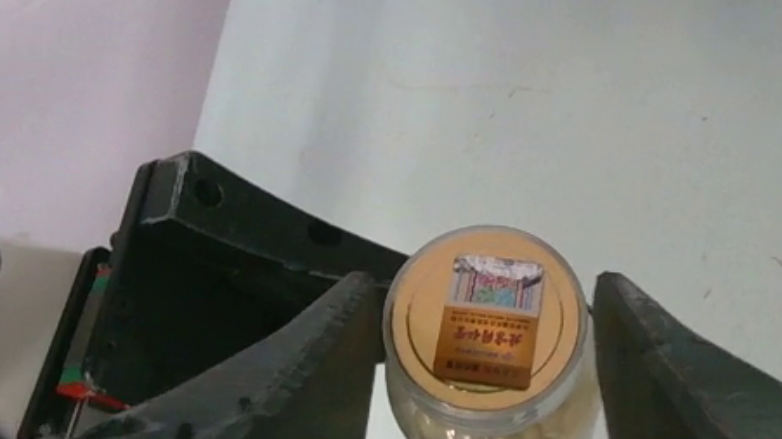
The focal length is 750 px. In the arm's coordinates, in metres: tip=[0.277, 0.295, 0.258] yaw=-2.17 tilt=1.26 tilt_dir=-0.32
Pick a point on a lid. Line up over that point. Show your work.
Lid: pixel (488, 314)
Where the gripper would land: (485, 290)
Gap right in the image ≈ 0.003 m
Gap up in the image ≈ -0.005 m
Image right, in the arm's axes = (cos(yaw), sin(yaw)) = (cos(-2.17), sin(-2.17)) = (-0.564, -0.826)
Image up, in the arm's axes = (-sin(yaw), cos(yaw)) = (0.826, -0.564)
Move = gap right · image right + gap up · image up = 0.003 · (-0.564, -0.826) + (-0.005) · (0.826, -0.564) = (-0.006, 0.000) m
New position = tip + move = (0.277, 0.295) + (-0.006, 0.000) = (0.271, 0.295) m
Length of the move = √((-0.006)² + 0.000²) = 0.006 m
Already lined up (within 0.02 m)? 0.006 < 0.02, so yes
